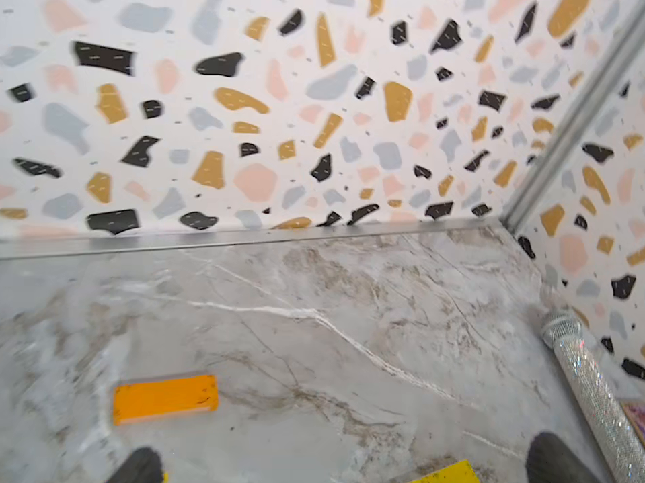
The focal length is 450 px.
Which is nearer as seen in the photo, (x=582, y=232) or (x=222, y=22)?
(x=222, y=22)

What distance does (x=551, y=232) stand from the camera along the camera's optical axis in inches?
30.20

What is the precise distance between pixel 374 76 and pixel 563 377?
42.5 centimetres

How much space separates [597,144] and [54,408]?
29.80 inches

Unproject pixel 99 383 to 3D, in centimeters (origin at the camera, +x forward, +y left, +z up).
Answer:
(41.6, 19.8, -11.7)

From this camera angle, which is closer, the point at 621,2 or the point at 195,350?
the point at 195,350

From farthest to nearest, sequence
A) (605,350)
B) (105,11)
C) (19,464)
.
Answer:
1. (605,350)
2. (105,11)
3. (19,464)

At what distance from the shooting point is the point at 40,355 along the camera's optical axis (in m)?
0.42

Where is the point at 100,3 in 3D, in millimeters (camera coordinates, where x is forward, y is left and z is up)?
(382, 192, 193)

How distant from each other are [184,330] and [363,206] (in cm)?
32.0

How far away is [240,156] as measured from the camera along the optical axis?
1.775 ft

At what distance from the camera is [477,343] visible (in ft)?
1.89

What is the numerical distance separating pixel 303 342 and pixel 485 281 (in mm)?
306

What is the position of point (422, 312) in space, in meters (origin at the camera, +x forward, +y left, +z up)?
(0.584, -0.127, -0.084)

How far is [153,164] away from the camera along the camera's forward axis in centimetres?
50.8

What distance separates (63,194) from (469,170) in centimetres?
56.1

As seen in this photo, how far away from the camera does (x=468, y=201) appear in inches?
30.01

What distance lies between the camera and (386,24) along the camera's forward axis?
0.49m

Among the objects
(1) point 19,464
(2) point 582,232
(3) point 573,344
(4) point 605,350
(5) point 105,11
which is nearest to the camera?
(1) point 19,464

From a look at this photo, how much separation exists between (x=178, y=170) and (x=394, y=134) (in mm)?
281

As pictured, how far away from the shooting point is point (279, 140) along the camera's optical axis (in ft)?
1.79

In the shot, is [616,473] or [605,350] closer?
[616,473]

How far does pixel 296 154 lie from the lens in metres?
0.57
